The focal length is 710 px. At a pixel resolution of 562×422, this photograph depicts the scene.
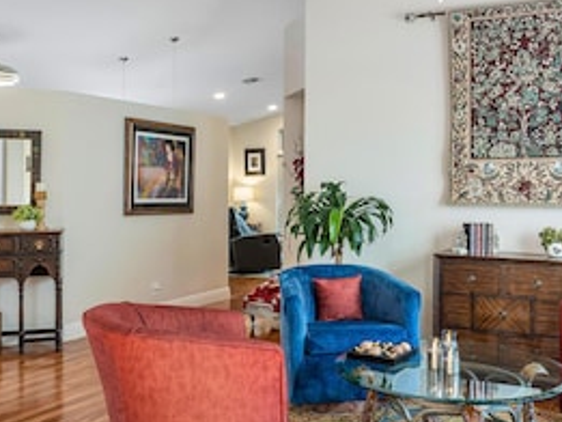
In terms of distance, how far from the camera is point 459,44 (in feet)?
16.7

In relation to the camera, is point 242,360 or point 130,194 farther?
point 130,194

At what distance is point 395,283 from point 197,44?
4.65 m

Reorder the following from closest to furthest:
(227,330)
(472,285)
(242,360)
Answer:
(242,360) → (227,330) → (472,285)

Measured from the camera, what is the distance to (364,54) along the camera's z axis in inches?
212

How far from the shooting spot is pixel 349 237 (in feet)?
16.8

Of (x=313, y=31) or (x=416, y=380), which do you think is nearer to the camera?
(x=416, y=380)

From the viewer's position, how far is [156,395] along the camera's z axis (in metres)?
2.67

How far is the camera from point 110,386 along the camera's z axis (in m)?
2.81

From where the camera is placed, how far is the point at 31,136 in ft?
20.7

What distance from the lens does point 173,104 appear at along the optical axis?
409 inches

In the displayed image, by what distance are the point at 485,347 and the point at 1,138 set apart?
4.52 metres

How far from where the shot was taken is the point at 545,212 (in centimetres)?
491

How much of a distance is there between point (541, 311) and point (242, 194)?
880 cm

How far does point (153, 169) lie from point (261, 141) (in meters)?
5.56

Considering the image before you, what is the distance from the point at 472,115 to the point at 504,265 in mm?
1150

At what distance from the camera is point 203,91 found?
1018cm

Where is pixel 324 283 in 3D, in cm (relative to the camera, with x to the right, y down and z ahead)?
(28, 46, 460)

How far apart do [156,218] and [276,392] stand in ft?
16.5

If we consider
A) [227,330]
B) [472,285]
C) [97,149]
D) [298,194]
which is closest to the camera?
[227,330]

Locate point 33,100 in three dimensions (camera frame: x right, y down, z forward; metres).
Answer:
(-2.18, -0.98, 6.38)

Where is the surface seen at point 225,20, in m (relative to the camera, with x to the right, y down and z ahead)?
(-0.58, -2.00, 7.46)

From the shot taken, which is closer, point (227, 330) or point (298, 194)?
point (227, 330)
